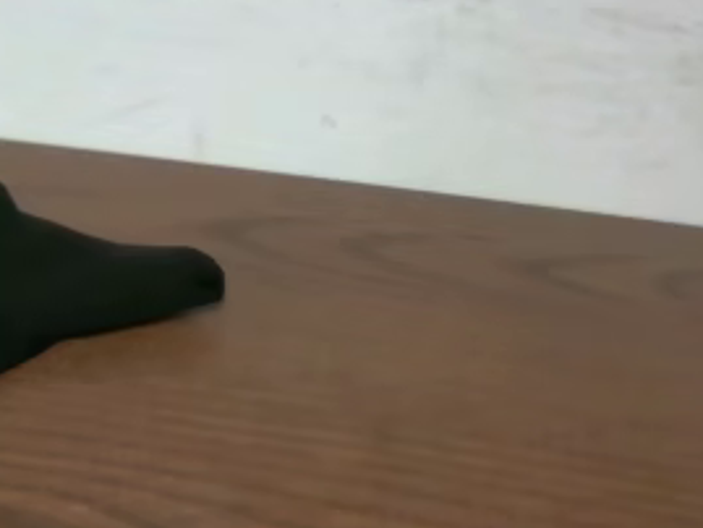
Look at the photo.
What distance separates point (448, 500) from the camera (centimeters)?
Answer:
That's 34.8 centimeters.
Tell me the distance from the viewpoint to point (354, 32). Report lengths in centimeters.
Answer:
Somewhere near 56.7 centimeters.
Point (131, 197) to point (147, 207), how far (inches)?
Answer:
Around 0.7 inches, point to point.
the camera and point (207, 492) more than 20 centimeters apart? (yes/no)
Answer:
yes
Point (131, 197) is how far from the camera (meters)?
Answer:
The camera is 0.546 meters from point (131, 197).
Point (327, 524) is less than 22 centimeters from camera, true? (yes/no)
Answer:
no
